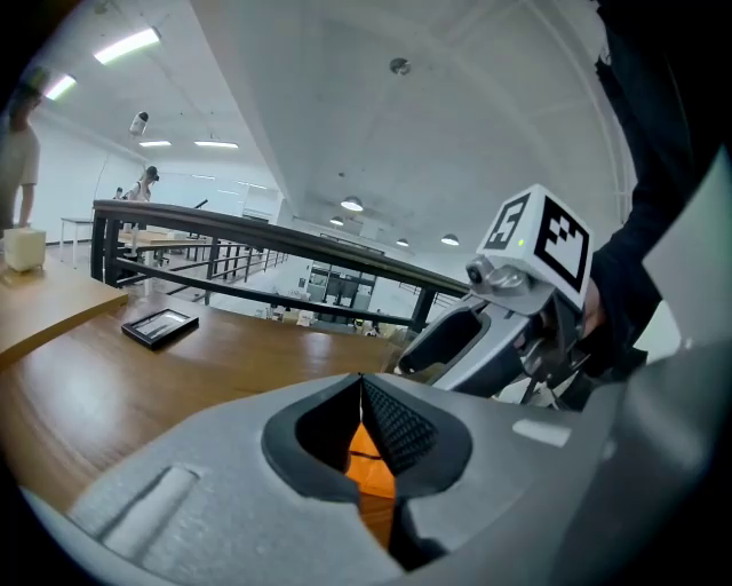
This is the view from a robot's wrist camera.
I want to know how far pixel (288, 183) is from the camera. 3365 mm
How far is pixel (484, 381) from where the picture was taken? 97 mm
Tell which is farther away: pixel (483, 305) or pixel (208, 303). Pixel (208, 303)
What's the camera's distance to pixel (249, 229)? 476 mm
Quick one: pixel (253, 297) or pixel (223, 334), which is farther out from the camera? Pixel (253, 297)
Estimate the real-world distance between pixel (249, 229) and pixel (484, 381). 639 mm
